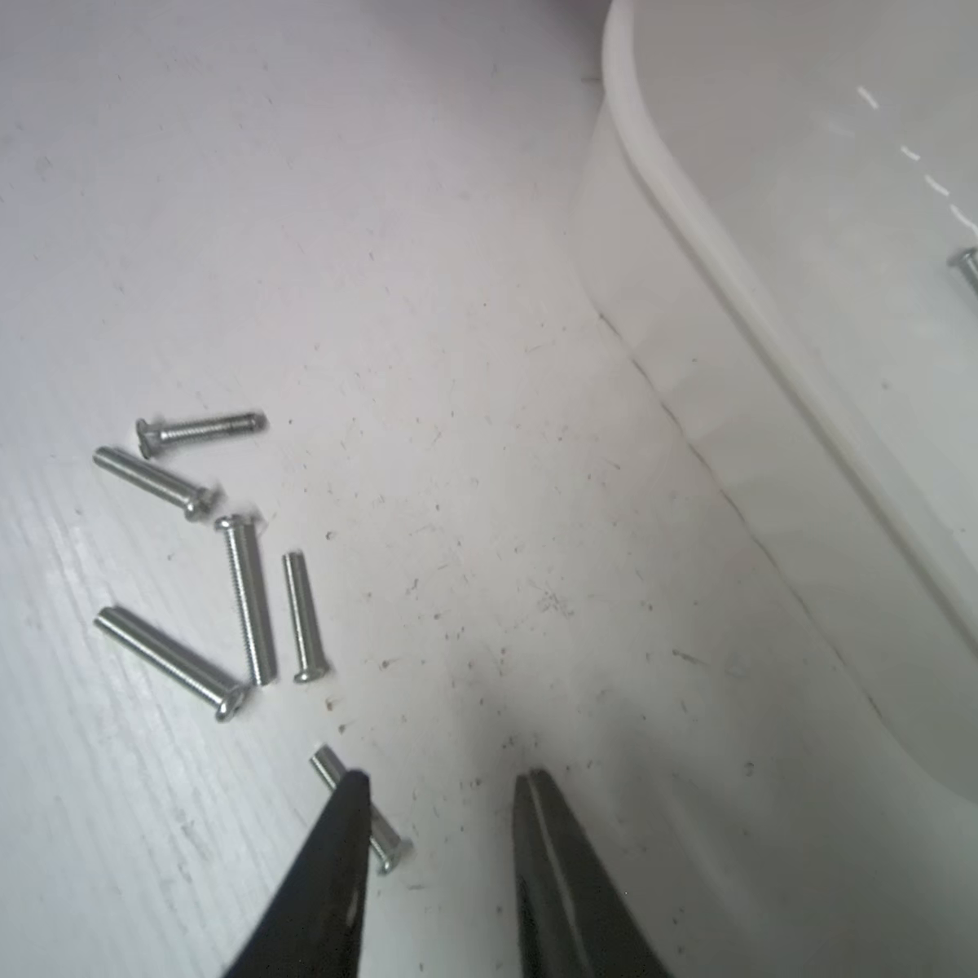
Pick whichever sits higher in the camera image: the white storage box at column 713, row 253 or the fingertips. the white storage box at column 713, row 253
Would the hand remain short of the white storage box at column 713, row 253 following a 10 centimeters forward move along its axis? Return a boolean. false
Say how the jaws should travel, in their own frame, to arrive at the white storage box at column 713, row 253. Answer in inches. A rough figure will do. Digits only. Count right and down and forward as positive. [+2, -3, +2]
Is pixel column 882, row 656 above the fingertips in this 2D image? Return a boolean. true
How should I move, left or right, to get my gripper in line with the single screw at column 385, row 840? left
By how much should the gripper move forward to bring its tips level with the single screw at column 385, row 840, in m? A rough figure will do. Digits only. 0.03
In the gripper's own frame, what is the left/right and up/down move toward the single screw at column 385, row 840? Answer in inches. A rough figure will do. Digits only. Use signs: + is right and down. [-1, +2]
